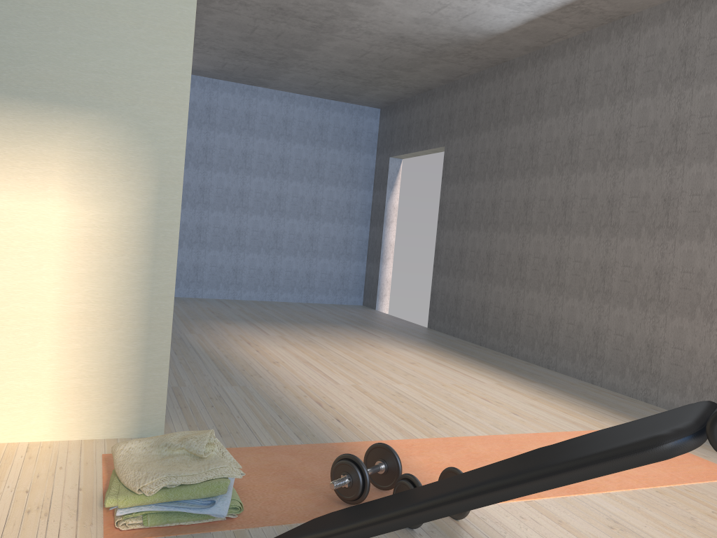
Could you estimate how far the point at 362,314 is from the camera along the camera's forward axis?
7784 mm

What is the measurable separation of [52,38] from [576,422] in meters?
3.25

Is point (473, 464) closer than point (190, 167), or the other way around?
point (473, 464)

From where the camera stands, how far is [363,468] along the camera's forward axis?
2144 mm

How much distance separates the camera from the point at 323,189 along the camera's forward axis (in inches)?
332

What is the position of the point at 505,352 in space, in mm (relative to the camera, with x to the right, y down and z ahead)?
(1352, 771, 5722)

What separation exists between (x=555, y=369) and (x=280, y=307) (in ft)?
12.2

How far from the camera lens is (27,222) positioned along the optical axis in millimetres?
2453

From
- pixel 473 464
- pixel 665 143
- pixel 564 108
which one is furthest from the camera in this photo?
pixel 564 108

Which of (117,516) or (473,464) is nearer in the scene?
(117,516)

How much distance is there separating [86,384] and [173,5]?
1.62 metres

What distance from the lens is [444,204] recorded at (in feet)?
22.6

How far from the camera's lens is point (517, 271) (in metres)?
5.64

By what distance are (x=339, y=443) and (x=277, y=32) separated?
13.8 ft

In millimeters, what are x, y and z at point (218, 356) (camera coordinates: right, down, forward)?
(-1017, 632, 4499)

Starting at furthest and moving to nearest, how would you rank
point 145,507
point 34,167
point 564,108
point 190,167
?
point 190,167
point 564,108
point 34,167
point 145,507

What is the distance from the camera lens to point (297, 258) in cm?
838

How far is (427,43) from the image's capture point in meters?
5.65

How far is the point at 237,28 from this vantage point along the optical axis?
5.73 m

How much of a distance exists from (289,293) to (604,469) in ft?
24.5

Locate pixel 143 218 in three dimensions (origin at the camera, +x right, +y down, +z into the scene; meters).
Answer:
(-0.91, -0.21, 2.62)

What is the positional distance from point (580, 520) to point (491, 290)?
3839mm

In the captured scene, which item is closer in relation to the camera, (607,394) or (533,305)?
(607,394)
